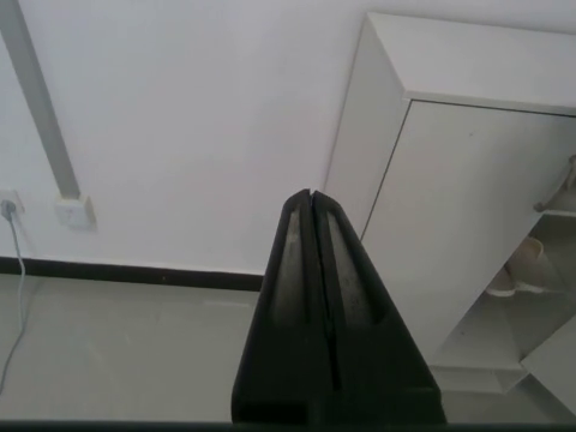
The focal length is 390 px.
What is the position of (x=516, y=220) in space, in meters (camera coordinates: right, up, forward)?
(0.371, -0.007, 0.646)

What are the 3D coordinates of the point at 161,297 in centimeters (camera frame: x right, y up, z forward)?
(-39.5, -25.1, 120.9)

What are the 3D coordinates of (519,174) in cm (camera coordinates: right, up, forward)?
(33.4, 6.0, 57.6)

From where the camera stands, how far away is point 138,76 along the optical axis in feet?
2.573

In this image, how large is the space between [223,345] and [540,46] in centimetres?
101.3

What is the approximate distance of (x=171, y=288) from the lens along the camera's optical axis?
48.46 inches

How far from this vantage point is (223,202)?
1017 mm

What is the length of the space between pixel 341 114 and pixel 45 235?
88.4 cm

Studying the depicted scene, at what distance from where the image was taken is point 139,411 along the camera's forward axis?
3.214 ft

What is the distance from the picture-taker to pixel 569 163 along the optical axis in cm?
56.5

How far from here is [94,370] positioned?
1.048 m

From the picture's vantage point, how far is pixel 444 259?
0.708m

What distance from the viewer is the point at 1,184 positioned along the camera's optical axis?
966mm

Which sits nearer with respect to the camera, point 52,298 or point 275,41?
point 275,41

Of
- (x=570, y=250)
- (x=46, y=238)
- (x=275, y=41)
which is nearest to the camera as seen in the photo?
(x=275, y=41)

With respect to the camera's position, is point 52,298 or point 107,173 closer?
point 107,173

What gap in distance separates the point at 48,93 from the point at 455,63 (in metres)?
0.776

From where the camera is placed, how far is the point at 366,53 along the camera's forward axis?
26.29 inches

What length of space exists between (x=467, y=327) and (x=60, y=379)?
44.06 inches

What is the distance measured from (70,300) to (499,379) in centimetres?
131.0

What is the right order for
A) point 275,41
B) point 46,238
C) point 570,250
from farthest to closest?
point 46,238 → point 570,250 → point 275,41

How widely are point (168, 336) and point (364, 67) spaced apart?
89.4 centimetres
